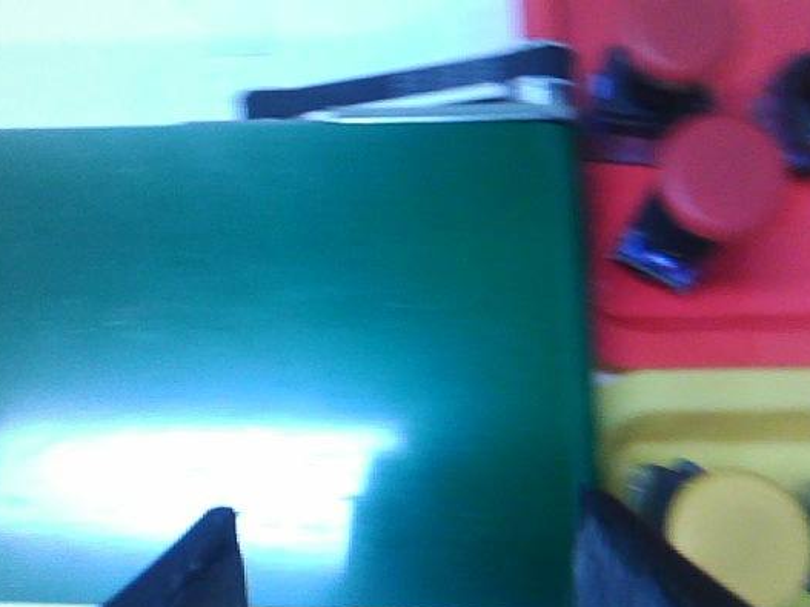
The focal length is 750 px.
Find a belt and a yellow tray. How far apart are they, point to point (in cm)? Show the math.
Belt: pixel (225, 308), depth ≈ 23.4 cm
Yellow tray: pixel (653, 417), depth ≈ 27.0 cm
Gap across the image ≈ 14.9 cm
Depth gap = 27.0 - 23.4 = 3.6 cm
Total distance = √(gap across the image² + depth gap²) = √(14.9² + 3.6²) = 15.3 cm
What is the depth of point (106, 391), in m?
0.231
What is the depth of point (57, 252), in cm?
23.9
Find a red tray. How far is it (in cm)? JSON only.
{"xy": [776, 308], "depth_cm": 29.8}
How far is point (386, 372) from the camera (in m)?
0.229
